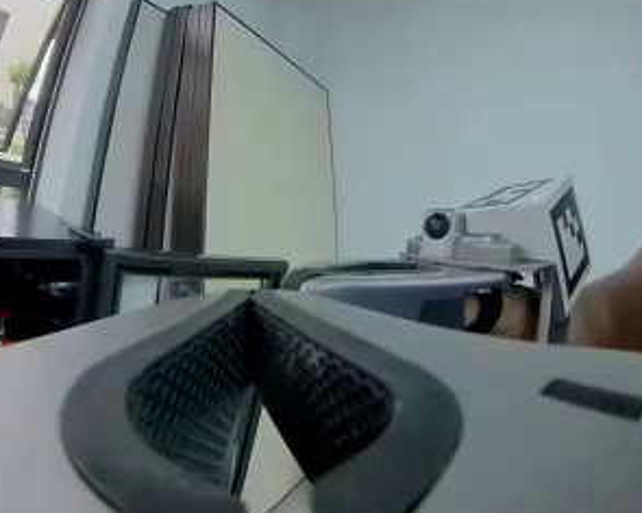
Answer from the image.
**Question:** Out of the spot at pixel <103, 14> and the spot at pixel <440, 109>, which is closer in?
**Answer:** spot at pixel <103, 14>

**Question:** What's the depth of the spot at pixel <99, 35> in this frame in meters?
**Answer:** 0.75

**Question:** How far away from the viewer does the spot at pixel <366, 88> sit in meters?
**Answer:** 1.49

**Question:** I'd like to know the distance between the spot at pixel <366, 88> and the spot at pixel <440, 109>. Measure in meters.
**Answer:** 0.38

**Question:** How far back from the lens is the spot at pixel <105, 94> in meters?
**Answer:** 0.84

